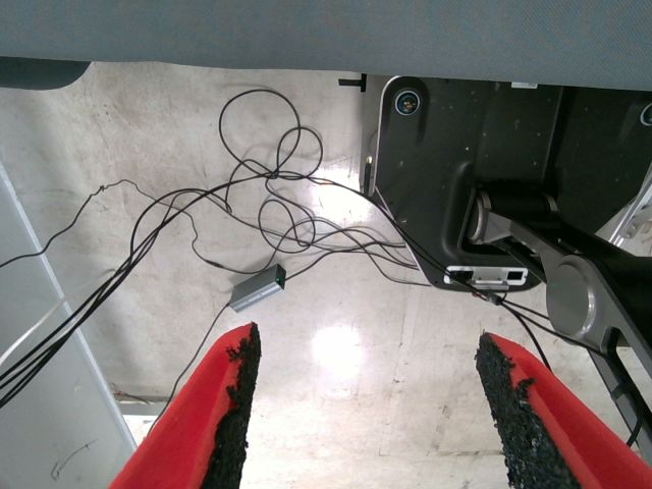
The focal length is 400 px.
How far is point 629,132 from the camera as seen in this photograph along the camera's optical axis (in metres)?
0.841

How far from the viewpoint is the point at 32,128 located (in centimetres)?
109.8

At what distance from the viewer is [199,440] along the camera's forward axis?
0.064 meters

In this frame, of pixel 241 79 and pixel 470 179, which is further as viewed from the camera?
pixel 241 79

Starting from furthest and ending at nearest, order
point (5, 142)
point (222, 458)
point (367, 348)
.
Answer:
point (367, 348), point (5, 142), point (222, 458)

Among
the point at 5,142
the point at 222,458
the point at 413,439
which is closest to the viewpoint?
the point at 222,458

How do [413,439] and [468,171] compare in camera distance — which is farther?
[413,439]

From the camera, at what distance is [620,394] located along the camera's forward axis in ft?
1.432

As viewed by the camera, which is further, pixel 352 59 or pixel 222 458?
pixel 352 59

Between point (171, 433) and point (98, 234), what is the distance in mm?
1452

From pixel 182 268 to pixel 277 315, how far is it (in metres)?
0.395

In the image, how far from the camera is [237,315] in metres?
1.539

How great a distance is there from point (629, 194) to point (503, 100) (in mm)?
394

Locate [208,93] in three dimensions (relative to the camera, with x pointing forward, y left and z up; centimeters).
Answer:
(104.4, 33.0, 41.1)

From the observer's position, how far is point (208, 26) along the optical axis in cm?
19.1

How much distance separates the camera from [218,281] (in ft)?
4.706

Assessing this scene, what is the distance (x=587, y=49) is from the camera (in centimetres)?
20.0

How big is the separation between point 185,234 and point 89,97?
47.5cm

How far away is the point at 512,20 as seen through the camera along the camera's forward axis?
19.2cm

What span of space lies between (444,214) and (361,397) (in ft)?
4.082

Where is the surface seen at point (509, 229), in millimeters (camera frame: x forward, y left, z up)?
(759, -341, 36)

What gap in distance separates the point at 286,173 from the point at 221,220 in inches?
10.96

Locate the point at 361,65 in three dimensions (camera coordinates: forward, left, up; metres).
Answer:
(0.203, -0.015, 0.094)
